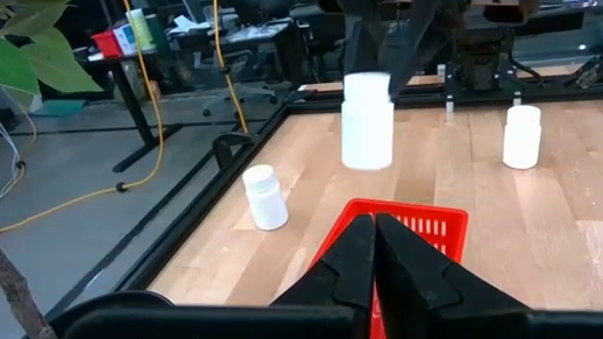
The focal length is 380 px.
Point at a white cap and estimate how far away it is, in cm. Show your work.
Location: (259, 176)
Edges: (245, 183), (273, 174)
Size in pixels = √((273 - 245)² + (183 - 174)²) = 29 px
Physical size ≈ 3.5 cm
Depth = focal length · physical size / size in pixels = 380 · 3.5 / 29 = 45.9 cm
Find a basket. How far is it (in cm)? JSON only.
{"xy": [437, 223], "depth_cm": 35.7}
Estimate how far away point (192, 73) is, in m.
3.581
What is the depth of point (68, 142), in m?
3.531
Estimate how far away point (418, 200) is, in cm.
45.8
